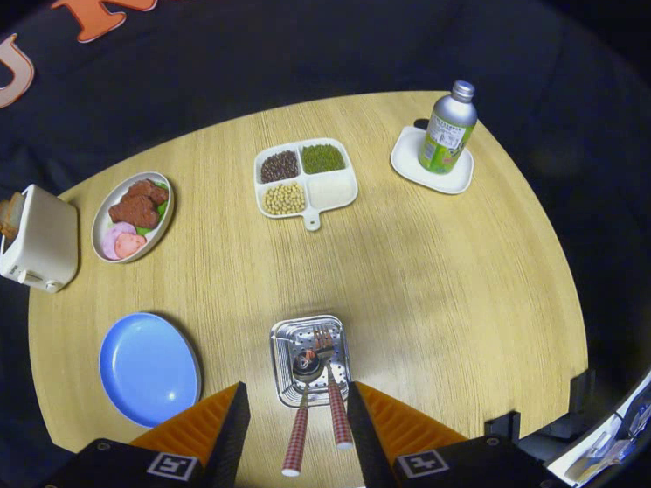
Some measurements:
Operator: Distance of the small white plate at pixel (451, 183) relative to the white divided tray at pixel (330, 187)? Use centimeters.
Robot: about 19.2 cm
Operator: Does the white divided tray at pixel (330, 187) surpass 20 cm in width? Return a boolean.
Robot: false
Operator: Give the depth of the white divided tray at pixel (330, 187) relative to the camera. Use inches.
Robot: about 16.1 in
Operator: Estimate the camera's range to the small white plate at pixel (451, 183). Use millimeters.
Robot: about 379 mm
